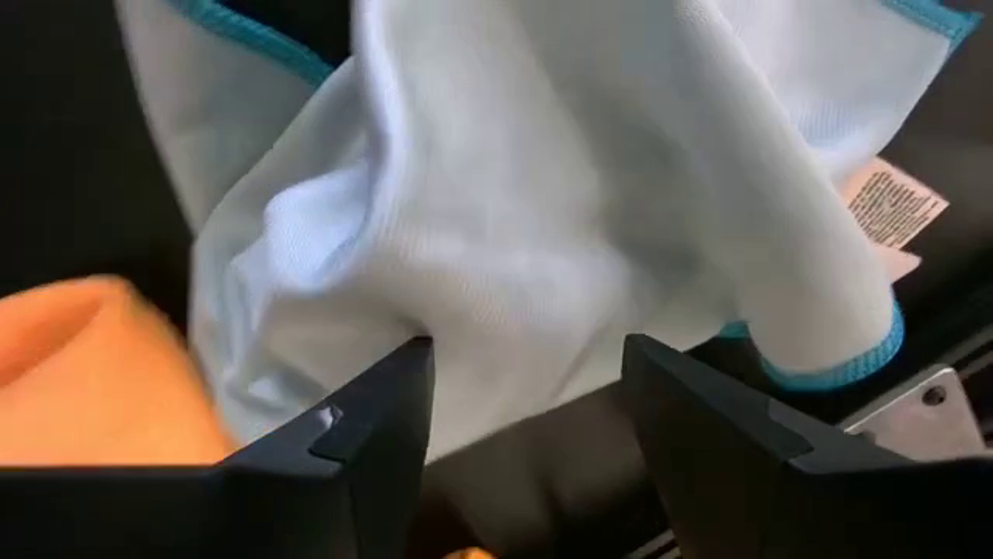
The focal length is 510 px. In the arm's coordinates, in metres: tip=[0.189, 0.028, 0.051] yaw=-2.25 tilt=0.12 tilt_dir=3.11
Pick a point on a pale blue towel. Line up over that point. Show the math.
Pale blue towel: pixel (542, 202)
Going straight down, the gripper lands at: (537, 335)
Offset right in the picture ≈ 0.003 m
Offset up in the picture ≈ 0.027 m
Picture right, in the arm's axes = (cos(yaw), sin(yaw)) = (cos(-2.25), sin(-2.25)) = (-0.628, -0.778)
Picture up, in the arm's axes = (-sin(yaw), cos(yaw)) = (0.778, -0.628)
Move = offset right × picture right + offset up × picture up = 0.003 × (-0.628, -0.778) + 0.027 × (0.778, -0.628) = (0.019, -0.019) m
Goal = tip + move = (0.189, 0.028) + (0.019, -0.019) = (0.208, 0.009) m
Length of the move = √(0.019² + (-0.019)²) = 0.027 m
Lined up to begin with (within 0.02 m)? 0.027 ≥ 0.02, so no
